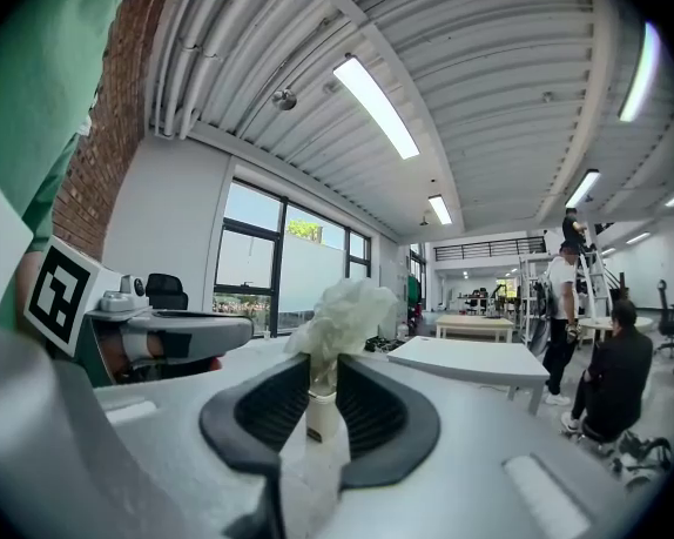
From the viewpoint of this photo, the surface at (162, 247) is 1.27 m away.
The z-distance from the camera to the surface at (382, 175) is 2.55 m.
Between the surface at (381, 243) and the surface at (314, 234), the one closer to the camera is the surface at (314, 234).
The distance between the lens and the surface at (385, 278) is 4.22 m.
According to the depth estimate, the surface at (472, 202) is 2.96 m from the camera.
